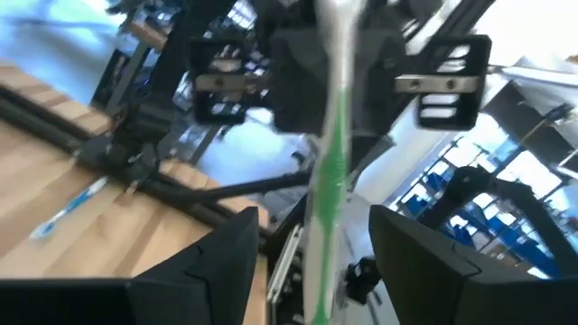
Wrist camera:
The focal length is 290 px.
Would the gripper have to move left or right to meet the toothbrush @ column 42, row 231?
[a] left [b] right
a
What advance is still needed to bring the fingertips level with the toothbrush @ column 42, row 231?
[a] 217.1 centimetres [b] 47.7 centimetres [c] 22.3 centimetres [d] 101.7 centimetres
c
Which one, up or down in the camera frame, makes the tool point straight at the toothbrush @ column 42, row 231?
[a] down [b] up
a
